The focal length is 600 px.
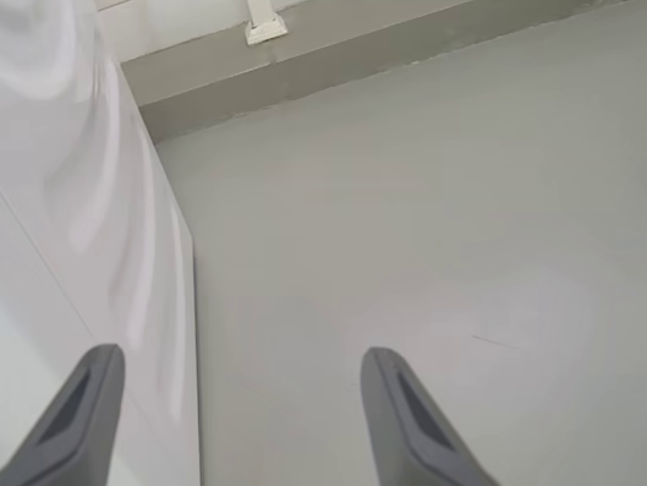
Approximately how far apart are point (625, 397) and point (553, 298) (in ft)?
0.408

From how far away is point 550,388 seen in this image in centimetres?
53.6

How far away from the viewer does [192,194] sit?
907 millimetres

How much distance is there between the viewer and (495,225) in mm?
719

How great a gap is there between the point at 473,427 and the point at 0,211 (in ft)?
1.340

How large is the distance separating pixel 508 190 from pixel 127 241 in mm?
472

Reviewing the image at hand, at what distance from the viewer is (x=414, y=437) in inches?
3.39

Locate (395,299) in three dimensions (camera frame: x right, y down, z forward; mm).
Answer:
(73, 61, 656)

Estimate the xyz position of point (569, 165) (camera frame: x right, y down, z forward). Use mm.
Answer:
(282, -87, 776)

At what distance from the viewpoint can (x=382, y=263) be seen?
2.313 feet

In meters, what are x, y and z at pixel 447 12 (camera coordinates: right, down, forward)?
(0.188, -0.364, 1.051)

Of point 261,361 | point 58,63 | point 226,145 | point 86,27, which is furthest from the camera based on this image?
point 226,145

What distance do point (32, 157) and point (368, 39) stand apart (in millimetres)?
797

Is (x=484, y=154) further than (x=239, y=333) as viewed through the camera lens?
Yes

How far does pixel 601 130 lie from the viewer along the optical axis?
0.823 meters

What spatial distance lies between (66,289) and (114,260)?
0.354ft

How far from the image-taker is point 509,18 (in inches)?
42.29

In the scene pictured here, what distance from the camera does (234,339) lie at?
650 mm

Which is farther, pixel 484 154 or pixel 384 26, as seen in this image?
pixel 384 26

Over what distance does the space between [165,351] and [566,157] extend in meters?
0.548

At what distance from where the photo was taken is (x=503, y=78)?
0.977m

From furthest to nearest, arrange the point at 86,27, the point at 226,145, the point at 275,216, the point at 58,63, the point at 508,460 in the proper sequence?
1. the point at 226,145
2. the point at 275,216
3. the point at 86,27
4. the point at 508,460
5. the point at 58,63
